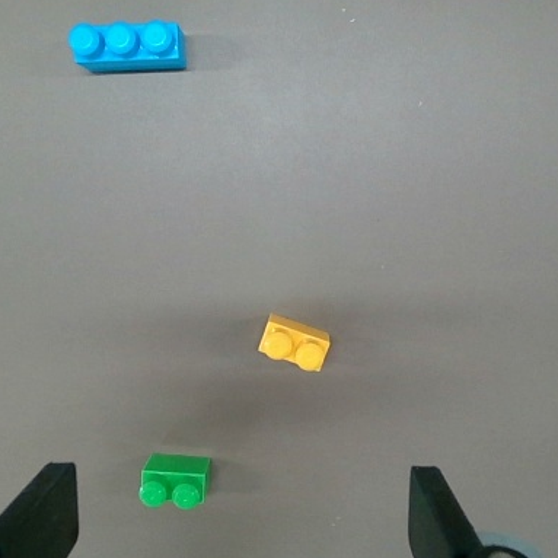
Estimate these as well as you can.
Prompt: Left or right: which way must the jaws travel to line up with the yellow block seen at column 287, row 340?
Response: Right.

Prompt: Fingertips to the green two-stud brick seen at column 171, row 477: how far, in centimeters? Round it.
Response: About 42 centimeters.

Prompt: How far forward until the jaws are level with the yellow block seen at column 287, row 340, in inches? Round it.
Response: About 14 inches.

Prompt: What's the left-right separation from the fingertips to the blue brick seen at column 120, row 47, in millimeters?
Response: 129 millimeters left.

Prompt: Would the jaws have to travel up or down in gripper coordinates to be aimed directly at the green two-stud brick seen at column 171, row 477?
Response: Down.

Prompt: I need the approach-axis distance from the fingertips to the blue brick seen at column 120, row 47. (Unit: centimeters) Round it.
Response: About 34 centimeters.

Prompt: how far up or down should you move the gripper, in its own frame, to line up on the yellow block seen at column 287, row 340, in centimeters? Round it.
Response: 4 centimeters down.

